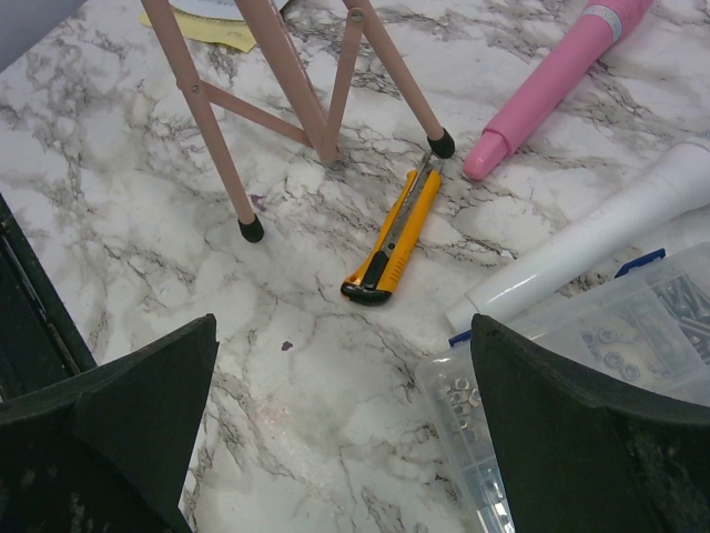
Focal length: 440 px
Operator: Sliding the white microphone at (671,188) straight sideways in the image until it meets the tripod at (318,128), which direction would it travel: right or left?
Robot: Left.
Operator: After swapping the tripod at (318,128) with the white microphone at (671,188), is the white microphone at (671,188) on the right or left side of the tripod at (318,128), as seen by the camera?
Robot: Left.
